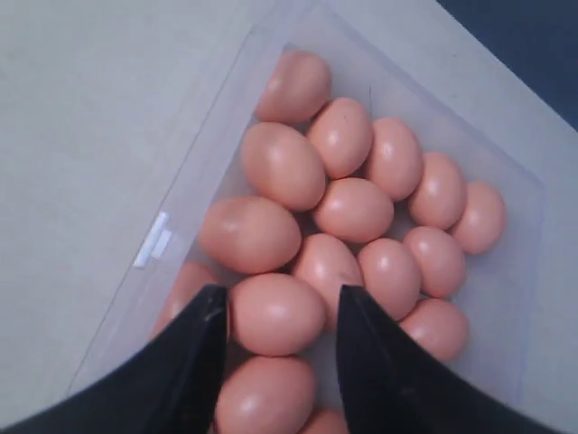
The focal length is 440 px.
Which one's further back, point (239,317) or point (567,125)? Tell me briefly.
point (567,125)
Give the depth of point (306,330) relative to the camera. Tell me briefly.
Roughly 0.216 meters.
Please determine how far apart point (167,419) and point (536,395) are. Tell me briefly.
0.402 meters
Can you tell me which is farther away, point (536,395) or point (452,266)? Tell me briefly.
Point (536,395) is the farther one.
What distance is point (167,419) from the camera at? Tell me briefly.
It's 0.061 meters away.
